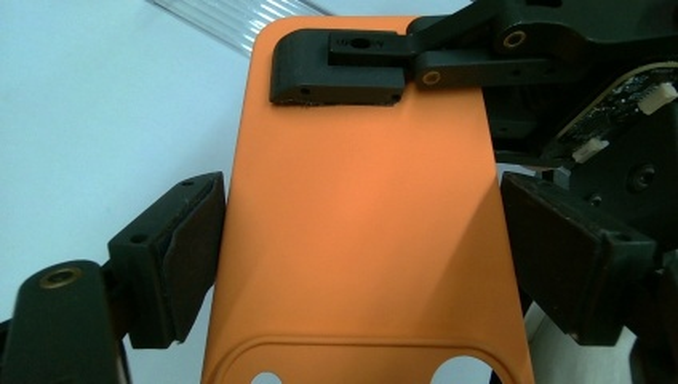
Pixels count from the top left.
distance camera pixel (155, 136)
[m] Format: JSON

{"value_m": 0.238}

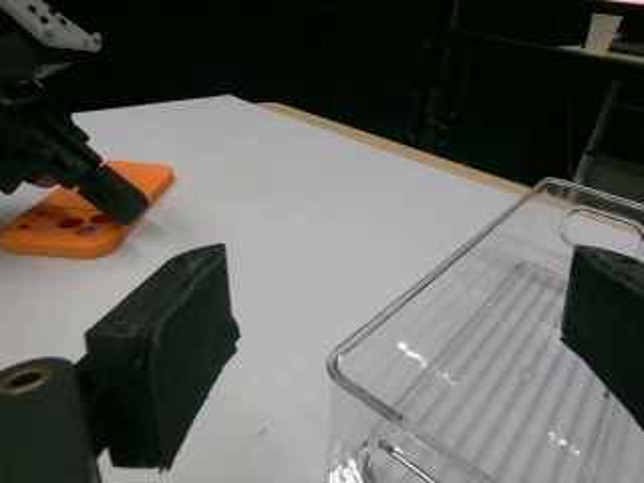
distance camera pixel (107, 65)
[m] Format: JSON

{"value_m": 0.974}

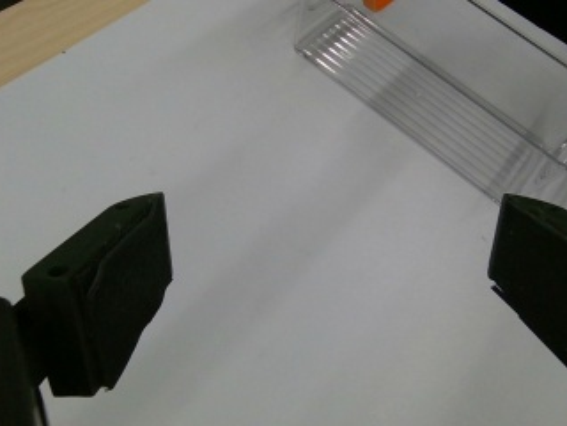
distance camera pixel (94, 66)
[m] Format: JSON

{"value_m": 0.343}

